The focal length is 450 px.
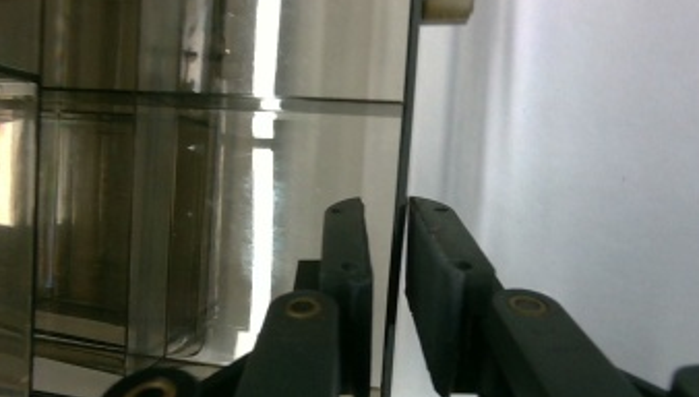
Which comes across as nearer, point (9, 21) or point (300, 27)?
point (9, 21)

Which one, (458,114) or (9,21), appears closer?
(9,21)

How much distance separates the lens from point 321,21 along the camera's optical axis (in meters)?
0.153

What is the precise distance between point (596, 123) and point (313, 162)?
0.089 metres

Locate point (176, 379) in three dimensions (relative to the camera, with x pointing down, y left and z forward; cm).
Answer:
(2.3, 2.2, 5.7)

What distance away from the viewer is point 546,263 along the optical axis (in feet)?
0.445

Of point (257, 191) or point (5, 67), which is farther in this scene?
point (257, 191)

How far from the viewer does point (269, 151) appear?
0.517 feet

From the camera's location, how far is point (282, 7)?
0.511ft

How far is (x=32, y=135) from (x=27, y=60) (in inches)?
0.59

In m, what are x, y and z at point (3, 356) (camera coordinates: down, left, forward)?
(0.032, 0.071, 0.091)

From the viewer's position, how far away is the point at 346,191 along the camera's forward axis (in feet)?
0.494

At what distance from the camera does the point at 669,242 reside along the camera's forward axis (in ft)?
0.417

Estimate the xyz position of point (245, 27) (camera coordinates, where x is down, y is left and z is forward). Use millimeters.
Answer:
(-60, 37, 159)

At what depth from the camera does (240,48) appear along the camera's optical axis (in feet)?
0.522

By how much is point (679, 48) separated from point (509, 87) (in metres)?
0.046

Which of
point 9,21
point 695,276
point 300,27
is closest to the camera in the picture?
point 9,21

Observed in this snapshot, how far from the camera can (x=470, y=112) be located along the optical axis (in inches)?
5.54

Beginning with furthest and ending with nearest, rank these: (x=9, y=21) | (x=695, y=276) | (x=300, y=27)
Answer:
1. (x=300, y=27)
2. (x=695, y=276)
3. (x=9, y=21)

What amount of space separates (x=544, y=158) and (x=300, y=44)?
88 mm

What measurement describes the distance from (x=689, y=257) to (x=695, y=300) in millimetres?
12

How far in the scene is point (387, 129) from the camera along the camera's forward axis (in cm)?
14.9
